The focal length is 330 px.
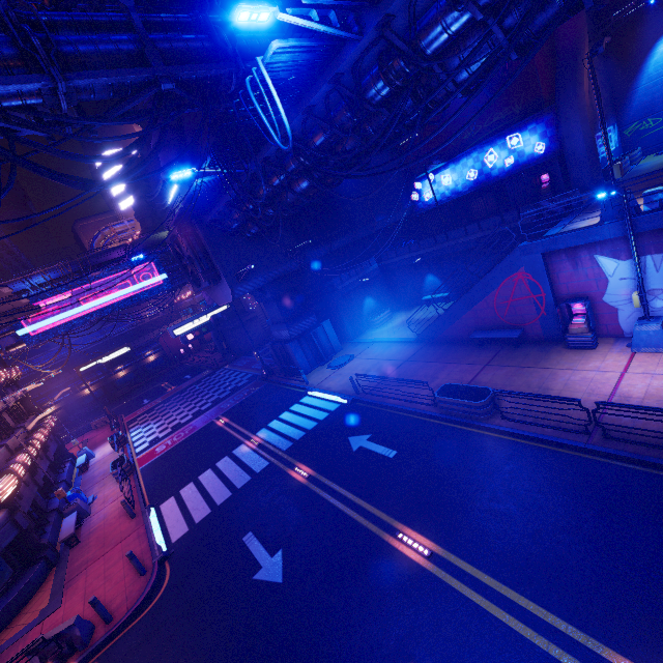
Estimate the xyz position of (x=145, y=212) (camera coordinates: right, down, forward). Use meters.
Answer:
(-21.23, -13.54, 37.84)

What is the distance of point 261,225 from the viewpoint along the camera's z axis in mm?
20203

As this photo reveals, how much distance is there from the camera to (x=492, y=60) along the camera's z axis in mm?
8445

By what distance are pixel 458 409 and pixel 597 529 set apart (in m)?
5.56

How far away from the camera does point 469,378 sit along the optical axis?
15.1 m

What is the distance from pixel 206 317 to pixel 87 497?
45.2 feet

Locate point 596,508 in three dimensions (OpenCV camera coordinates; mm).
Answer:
(6394, 4267, 8008)

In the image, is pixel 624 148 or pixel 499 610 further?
pixel 624 148

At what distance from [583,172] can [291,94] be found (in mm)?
20538

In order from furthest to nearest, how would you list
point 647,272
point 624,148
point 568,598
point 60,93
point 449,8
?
point 624,148, point 647,272, point 60,93, point 449,8, point 568,598

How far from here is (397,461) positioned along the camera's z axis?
12.4 metres

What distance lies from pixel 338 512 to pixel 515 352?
1067 cm

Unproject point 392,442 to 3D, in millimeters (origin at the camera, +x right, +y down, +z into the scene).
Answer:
(2472, 4543, 13523)

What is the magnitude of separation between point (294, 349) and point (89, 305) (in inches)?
950

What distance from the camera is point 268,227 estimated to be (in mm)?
20500

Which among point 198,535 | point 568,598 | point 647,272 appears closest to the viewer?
point 568,598

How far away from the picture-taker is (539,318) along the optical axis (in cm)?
1499

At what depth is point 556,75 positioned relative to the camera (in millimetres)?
20969

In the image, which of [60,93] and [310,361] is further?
[310,361]

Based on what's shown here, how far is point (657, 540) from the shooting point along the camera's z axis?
22.7ft

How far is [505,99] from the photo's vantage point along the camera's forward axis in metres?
23.3

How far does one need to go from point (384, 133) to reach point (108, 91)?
8.12 m

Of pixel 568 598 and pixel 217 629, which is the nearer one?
pixel 568 598
